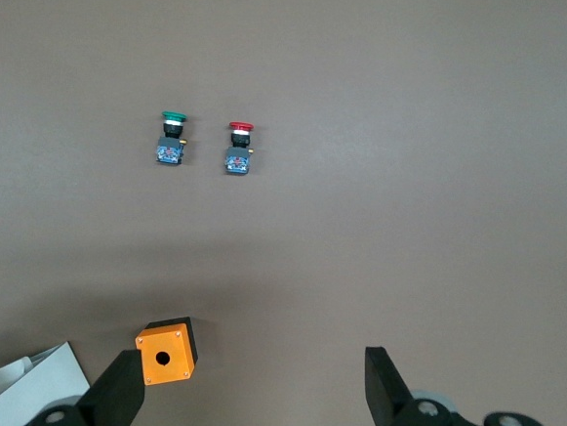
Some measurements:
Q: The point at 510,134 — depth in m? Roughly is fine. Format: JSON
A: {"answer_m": 0.62}
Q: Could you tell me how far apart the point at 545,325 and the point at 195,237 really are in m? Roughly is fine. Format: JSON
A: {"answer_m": 0.61}
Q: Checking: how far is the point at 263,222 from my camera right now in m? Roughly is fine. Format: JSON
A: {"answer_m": 0.62}
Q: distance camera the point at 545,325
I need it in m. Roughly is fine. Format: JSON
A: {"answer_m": 0.65}
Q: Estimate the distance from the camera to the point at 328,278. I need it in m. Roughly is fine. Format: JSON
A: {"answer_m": 0.63}
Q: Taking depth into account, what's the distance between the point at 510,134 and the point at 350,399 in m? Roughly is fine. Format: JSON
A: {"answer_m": 0.52}
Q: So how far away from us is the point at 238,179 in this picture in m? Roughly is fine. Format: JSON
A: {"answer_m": 0.61}
